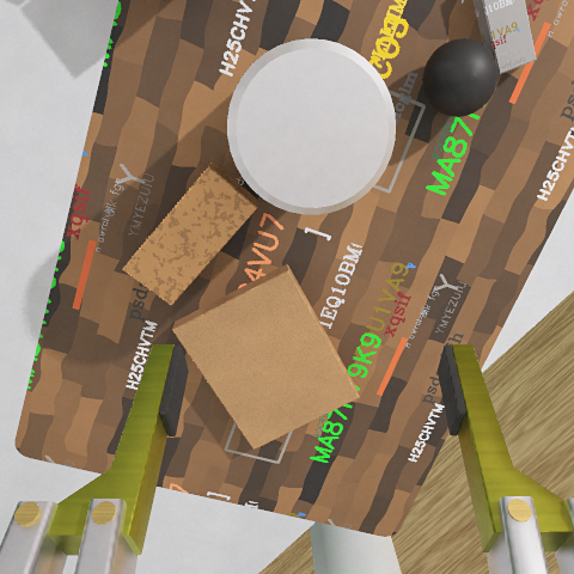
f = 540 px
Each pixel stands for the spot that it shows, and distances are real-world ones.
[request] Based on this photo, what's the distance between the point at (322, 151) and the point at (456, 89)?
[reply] approximately 4.3 inches
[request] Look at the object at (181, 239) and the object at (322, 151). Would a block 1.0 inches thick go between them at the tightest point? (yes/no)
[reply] no
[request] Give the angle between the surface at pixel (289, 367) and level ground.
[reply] approximately 0 deg
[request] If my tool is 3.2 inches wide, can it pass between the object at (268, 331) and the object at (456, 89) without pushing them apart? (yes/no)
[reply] yes
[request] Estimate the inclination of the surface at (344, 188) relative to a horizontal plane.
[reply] approximately 0 deg
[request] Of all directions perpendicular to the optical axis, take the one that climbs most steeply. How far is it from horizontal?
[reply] approximately 20 deg
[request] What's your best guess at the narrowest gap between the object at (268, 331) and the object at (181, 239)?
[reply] approximately 0.7 inches
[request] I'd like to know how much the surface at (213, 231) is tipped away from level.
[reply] approximately 0 deg
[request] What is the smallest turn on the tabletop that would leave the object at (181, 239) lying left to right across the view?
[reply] approximately 49 deg
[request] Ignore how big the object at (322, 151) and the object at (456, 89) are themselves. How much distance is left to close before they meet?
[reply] approximately 1.5 inches
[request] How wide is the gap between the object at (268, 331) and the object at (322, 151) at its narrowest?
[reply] approximately 2.2 inches
